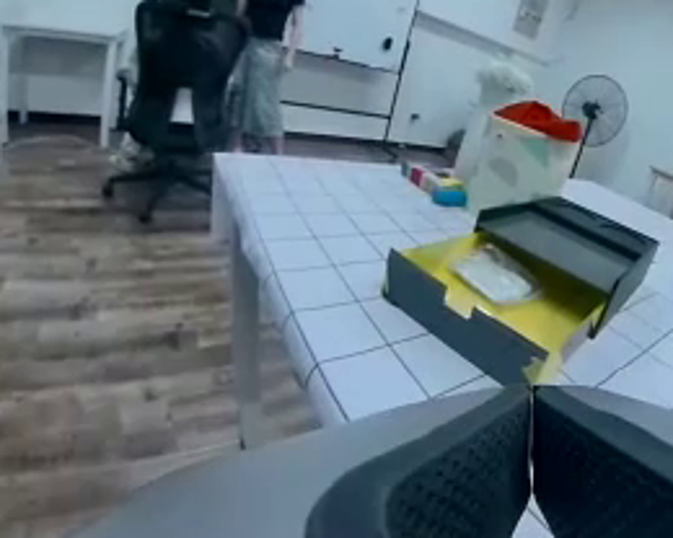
(1) depth of the spot at (638,153)
In millimeters, please. Roughly is fine. Leave out the unit.
Solution: 3110
(2) What's the z-distance of the spot at (273,464) from the camera? In millimeters, please. Roughly is fine. Leave out the unit.
Solution: 86
(3) The spot at (361,368) further away than the spot at (524,272)? Write 1 for yes and 0 for no.
Solution: 0
(4) Find the distance between the spot at (291,301) and the camera. In millimeters, please. Roughly is fine. Leave out the unit.
Solution: 408
(5) What's the depth to the spot at (550,311)? In millimeters, please. Roughly is fine. Leave out the unit.
Solution: 412
(6) Find the depth of the spot at (218,128). In millimeters, please. Roughly is fine. Leave out the unit.
Solution: 1976
(7) Using depth, how far is the spot at (550,311) from the spot at (524,272)? In millimeters, please. Roughly is fine. Leave out the unit.
Solution: 61
(8) In the actual world, the spot at (218,128) is how far from the spot at (638,153)? In millimeters, please. Roughly is fine. Leave out the unit.
Solution: 3864
